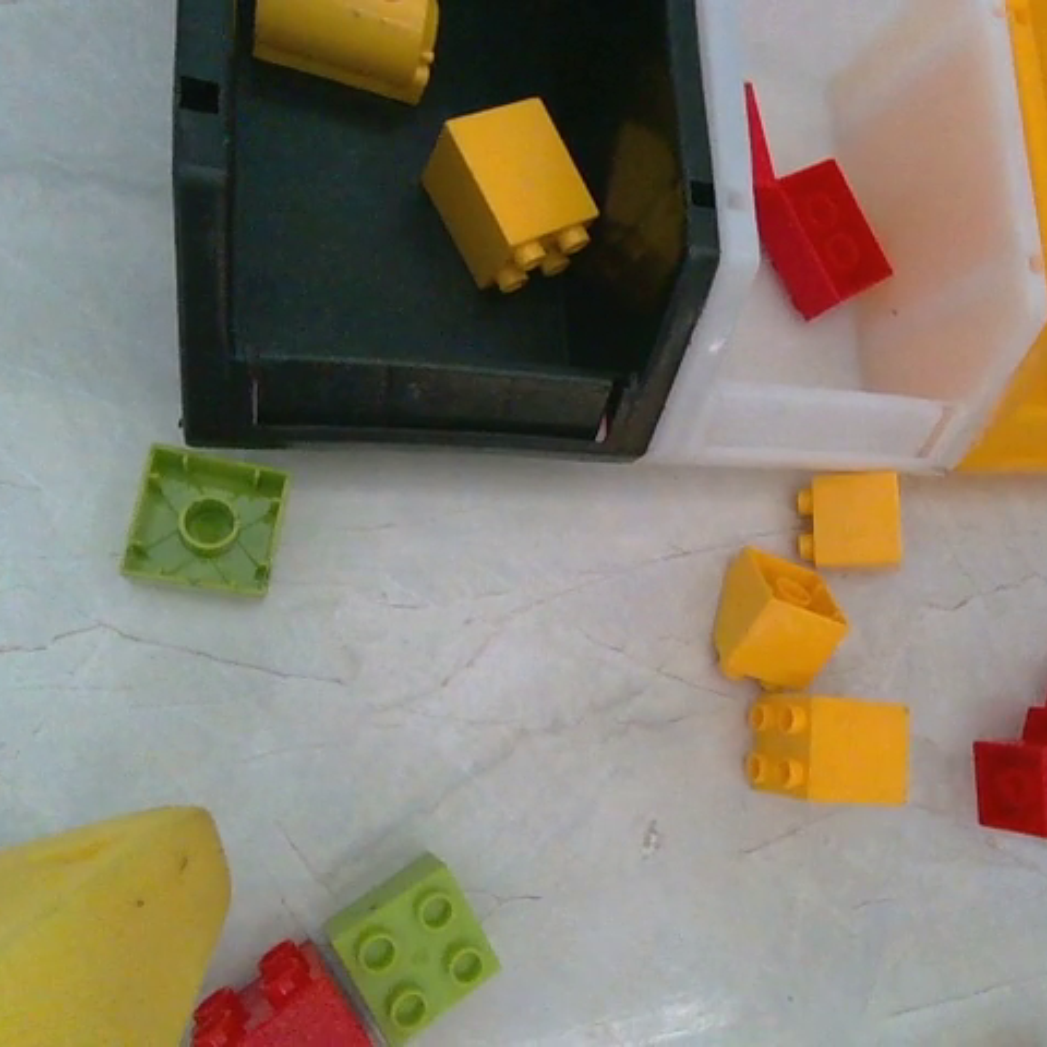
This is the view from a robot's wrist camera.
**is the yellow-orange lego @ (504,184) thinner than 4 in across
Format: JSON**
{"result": true}

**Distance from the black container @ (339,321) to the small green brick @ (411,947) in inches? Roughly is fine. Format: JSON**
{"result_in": 7}

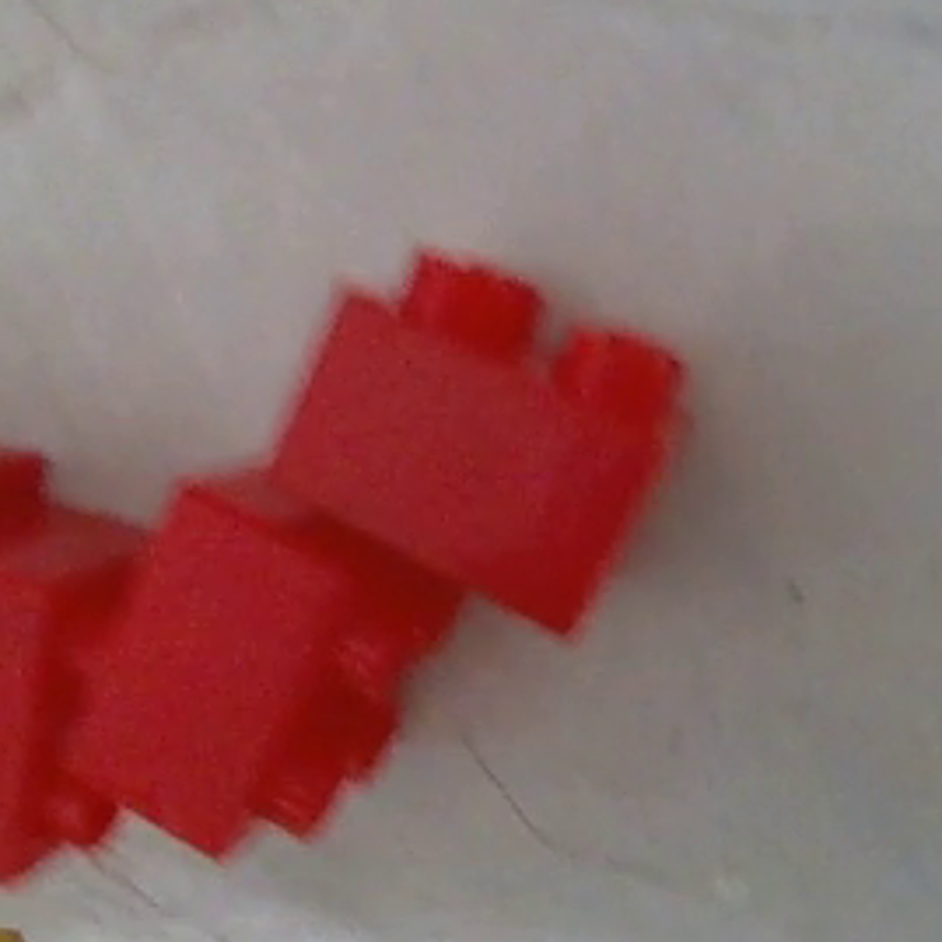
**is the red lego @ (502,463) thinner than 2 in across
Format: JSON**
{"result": true}

